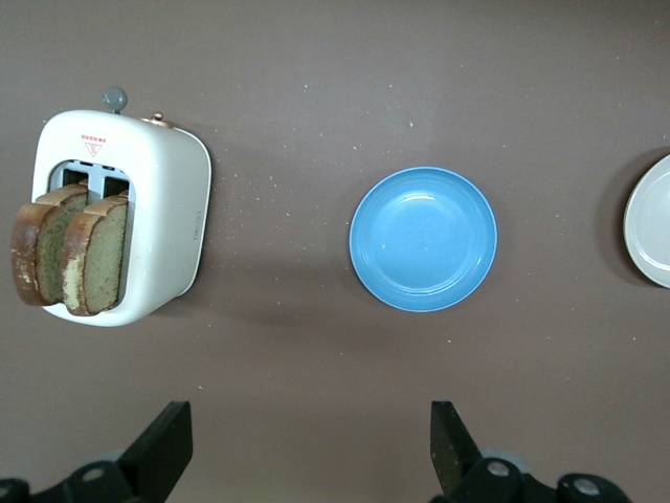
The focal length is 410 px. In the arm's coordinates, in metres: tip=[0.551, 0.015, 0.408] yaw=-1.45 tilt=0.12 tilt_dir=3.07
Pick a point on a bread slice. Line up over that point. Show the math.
Bread slice: pixel (40, 225)
Spot straight below the gripper: (337, 239)
Error right in the picture ≈ -0.247 m
Error up in the picture ≈ 0.055 m
Picture right, in the arm's axes = (cos(yaw), sin(yaw)) = (cos(-1.45), sin(-1.45)) = (0.121, -0.993)
Picture up, in the arm's axes = (-sin(yaw), cos(yaw)) = (0.993, 0.121)
Move = error right × picture right + error up × picture up = -0.247 × (0.121, -0.993) + 0.055 × (0.993, 0.121) = (0.025, 0.252) m
Target = tip + move = (0.551, 0.015) + (0.025, 0.252) = (0.576, 0.267) m
Distance to move = √(0.025² + 0.252²) = 0.253 m
Lined up to begin with (within 0.02 m)? 0.253 ≥ 0.02, so no
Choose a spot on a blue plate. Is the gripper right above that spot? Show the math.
Blue plate: pixel (424, 235)
Spot straight below the gripper: (337, 239)
Error right in the picture ≈ 0.120 m
Error up in the picture ≈ 0.005 m
Picture right, in the arm's axes = (cos(yaw), sin(yaw)) = (cos(-1.45), sin(-1.45)) = (0.121, -0.993)
Picture up, in the arm's axes = (-sin(yaw), cos(yaw)) = (0.993, 0.121)
Move = error right × picture right + error up × picture up = 0.120 × (0.121, -0.993) + 0.005 × (0.993, 0.121) = (0.019, -0.119) m
Target = tip + move = (0.551, 0.015) + (0.019, -0.119) = (0.570, -0.104) m
Distance to move = √(0.019² + (-0.119)²) = 0.121 m
Lined up (within 0.02 m)? 0.121 ≥ 0.02, so no
